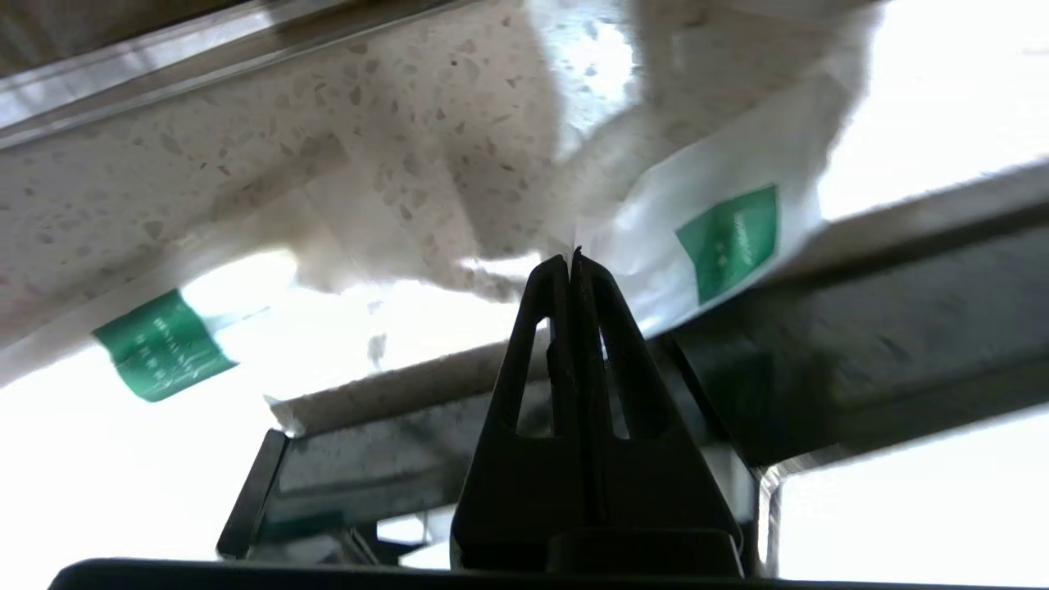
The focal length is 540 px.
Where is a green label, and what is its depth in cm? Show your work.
Pixel: (724, 242)
Edges: (714, 205), (753, 272)
Apparent size = √((753 - 714)² + (272 - 205)²) = 78 px
Actual size ≈ 2.4 cm
Distance = focal length × actual size / apparent size = 540 × 2.4 / 78 = 16.6 cm
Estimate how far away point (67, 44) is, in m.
0.117
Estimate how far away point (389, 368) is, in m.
0.172
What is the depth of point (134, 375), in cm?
14.4
